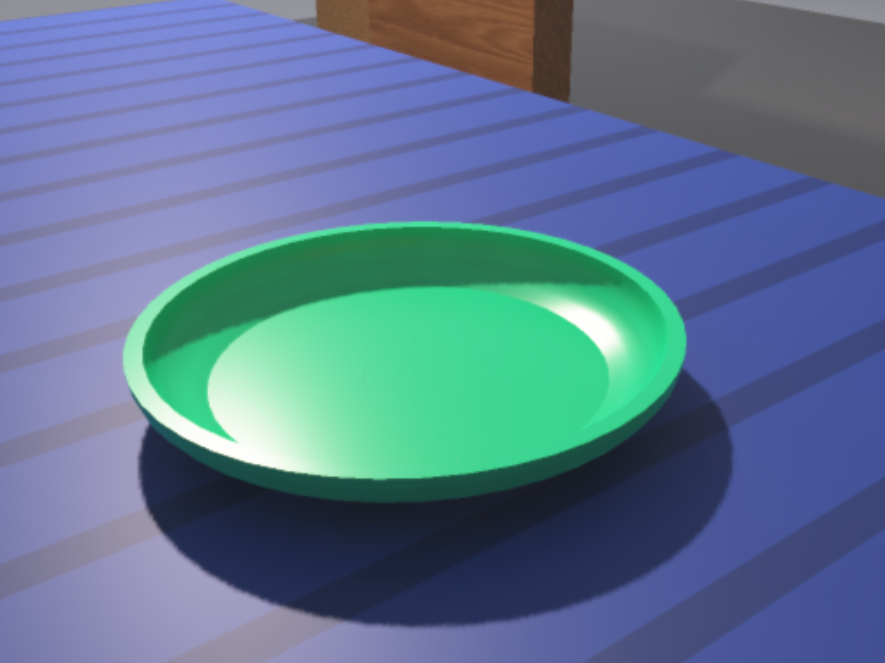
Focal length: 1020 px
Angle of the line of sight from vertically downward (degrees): 63
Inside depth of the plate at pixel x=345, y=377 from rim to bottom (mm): 13
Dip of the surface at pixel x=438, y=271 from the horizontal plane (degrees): 27
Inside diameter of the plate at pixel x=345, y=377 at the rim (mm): 126
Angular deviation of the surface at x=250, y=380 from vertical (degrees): 90
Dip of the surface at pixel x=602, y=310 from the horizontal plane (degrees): 32
